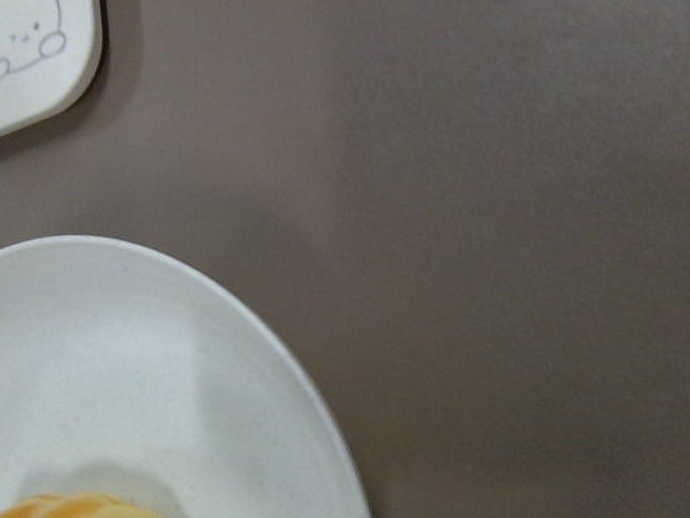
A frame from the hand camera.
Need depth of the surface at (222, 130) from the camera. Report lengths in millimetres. Approximately 262 millimetres
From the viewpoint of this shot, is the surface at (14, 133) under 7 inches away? No
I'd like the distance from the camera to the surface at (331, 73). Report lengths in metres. Approximately 0.244 metres
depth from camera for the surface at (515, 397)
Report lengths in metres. Approximately 0.209 metres
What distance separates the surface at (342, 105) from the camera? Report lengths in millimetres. Approximately 241 millimetres
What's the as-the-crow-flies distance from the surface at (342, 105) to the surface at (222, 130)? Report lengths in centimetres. Approximately 5.4 centimetres
